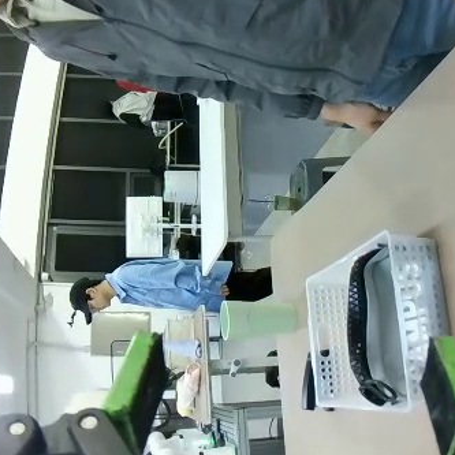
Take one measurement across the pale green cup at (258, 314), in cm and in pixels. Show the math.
Physical size ≈ 7.5 cm
Opposite edges: (258, 302), (258, 336)
Size in pixels = 336 − 302 = 34 px
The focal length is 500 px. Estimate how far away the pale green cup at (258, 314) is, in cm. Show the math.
Depth = focal length × physical size ÷ size in pixels = 500 × 7.5 ÷ 34 = 110.3 cm
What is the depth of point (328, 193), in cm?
90.5
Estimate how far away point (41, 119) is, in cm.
518.0
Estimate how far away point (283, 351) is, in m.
1.12
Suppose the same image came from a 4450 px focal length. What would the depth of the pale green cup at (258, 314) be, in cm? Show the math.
Depth = focal length × physical size ÷ size in pixels = 4450 × 7.5 ÷ 34 = 981.6 cm
